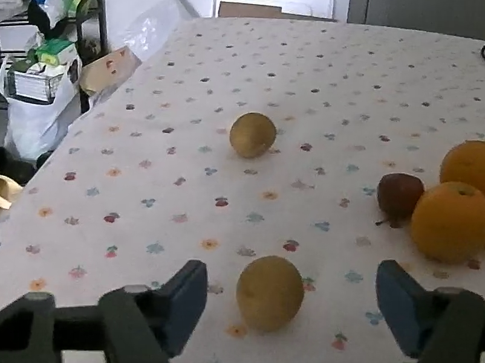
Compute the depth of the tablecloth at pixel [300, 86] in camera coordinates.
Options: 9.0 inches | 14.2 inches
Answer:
14.2 inches
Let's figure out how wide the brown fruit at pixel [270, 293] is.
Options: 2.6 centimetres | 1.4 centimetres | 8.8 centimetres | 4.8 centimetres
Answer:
2.6 centimetres
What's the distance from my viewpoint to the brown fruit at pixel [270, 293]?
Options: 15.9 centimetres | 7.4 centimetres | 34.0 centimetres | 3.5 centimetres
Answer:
15.9 centimetres
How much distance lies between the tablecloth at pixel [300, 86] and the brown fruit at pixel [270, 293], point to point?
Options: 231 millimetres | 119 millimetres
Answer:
231 millimetres
